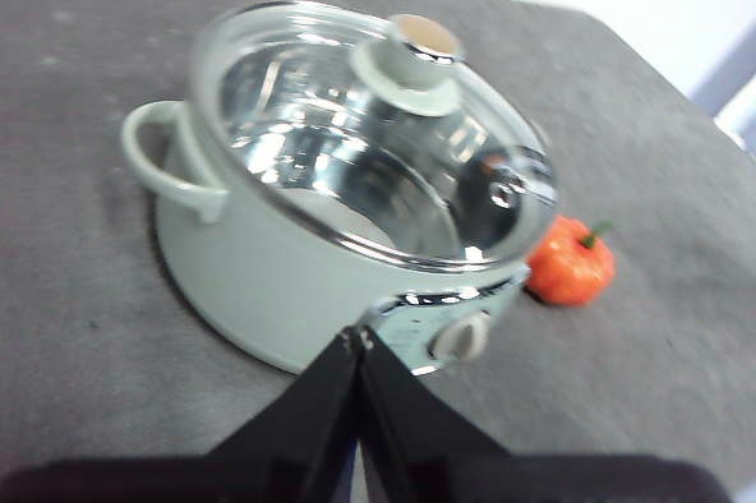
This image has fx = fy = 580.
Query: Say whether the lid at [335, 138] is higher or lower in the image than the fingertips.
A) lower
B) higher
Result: B) higher
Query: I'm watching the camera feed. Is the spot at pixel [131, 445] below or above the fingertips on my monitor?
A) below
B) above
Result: A) below
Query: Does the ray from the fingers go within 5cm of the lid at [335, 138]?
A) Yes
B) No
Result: A) Yes
